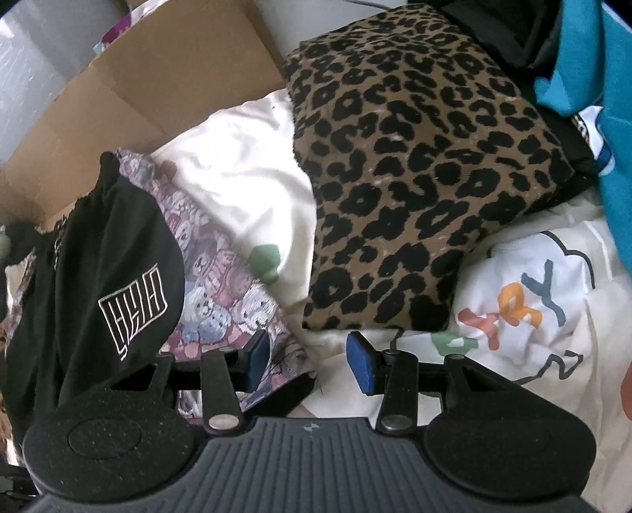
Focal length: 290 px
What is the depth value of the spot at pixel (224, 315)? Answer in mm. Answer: 215 millimetres.
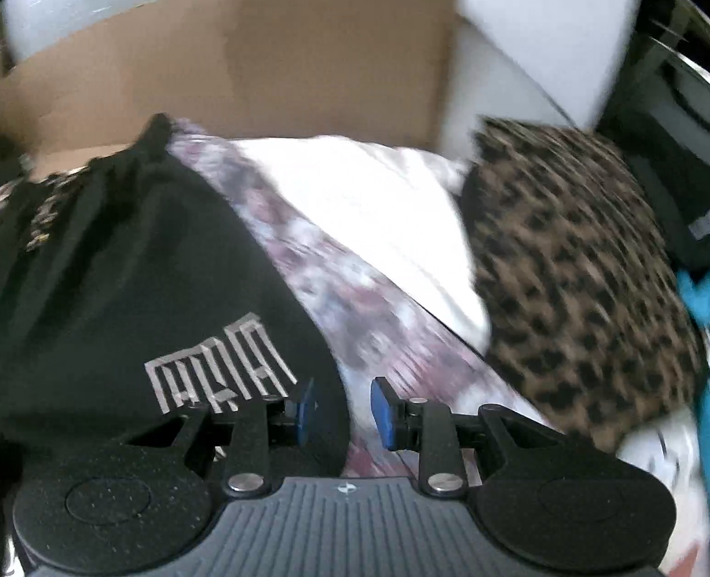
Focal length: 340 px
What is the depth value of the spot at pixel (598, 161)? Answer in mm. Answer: 269 millimetres.
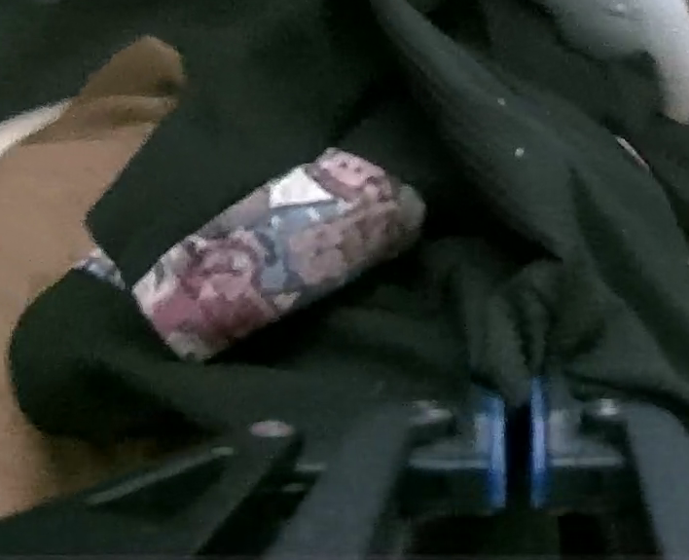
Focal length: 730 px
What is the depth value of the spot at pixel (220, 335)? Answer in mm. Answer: 169 millimetres.
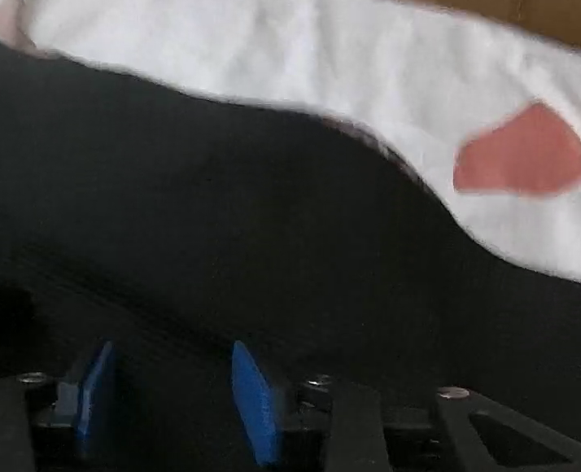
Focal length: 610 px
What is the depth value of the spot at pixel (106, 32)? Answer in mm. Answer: 290 millimetres.
